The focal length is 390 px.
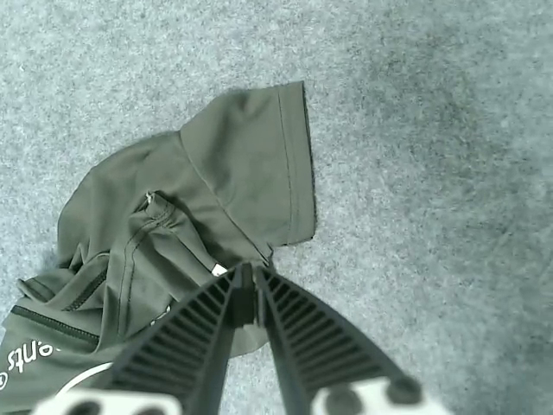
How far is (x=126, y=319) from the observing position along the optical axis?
278 millimetres

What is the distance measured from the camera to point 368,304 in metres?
0.28

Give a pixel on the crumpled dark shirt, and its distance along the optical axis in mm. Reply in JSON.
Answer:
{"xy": [234, 191], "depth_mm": 284}

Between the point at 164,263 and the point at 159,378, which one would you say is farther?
the point at 164,263

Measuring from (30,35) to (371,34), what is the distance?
0.923ft

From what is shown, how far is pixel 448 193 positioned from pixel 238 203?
145mm

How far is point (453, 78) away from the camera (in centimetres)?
26.2

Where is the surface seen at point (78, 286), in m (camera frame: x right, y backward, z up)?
(-0.136, -0.271, -0.054)

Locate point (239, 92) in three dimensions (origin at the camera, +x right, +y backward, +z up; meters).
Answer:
(-0.026, -0.287, 0.085)

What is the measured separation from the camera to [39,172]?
33.0cm

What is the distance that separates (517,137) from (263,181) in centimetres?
17.1

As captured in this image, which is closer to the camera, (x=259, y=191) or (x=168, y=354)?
(x=168, y=354)

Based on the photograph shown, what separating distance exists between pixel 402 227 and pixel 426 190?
30mm

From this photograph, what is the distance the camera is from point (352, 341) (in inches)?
3.58

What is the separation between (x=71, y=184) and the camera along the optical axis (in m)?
0.32

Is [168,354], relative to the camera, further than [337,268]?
No

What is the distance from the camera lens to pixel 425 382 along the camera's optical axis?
0.27m

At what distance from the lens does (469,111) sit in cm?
26.0
